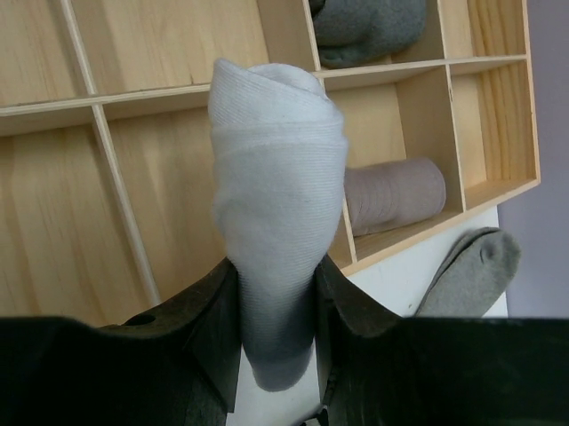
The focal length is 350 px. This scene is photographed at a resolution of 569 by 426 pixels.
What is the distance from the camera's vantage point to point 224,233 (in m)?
0.118

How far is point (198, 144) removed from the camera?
20.1cm

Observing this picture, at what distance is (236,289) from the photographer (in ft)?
0.319

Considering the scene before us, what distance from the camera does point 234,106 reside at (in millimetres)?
103

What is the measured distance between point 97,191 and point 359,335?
0.179 m

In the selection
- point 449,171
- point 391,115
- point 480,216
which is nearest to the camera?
point 449,171

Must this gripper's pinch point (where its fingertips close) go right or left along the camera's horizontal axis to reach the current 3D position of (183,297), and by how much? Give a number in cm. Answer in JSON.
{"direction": "left", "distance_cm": 2.3}

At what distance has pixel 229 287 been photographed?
0.099m

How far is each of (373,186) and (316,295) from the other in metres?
0.134

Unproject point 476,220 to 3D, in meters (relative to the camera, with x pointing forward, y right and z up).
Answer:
(0.343, 0.183, -0.009)

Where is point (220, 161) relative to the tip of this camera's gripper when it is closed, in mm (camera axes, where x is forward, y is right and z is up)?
(-39, -17, 34)

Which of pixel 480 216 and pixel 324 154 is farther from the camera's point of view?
pixel 480 216

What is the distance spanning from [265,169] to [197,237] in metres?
0.114

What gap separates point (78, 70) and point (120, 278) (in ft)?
0.347

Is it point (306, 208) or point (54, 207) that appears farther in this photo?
point (54, 207)

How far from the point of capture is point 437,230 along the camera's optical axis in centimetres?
24.5

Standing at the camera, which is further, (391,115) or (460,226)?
(460,226)

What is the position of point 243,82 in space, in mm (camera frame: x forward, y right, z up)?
(102, -14, 37)

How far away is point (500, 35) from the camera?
0.984ft

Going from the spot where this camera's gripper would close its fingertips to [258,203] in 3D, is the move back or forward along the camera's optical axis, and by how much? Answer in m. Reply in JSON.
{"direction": "back", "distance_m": 0.043}

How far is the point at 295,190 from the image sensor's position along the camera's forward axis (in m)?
0.105

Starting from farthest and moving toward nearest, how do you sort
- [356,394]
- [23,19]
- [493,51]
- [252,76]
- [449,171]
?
[493,51]
[449,171]
[23,19]
[252,76]
[356,394]

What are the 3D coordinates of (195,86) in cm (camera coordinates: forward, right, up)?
(15.3, -4.3, 5.5)

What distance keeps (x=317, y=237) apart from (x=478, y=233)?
0.890 feet

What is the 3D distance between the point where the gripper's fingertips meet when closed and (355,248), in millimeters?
90

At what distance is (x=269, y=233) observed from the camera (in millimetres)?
109

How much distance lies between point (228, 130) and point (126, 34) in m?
0.122
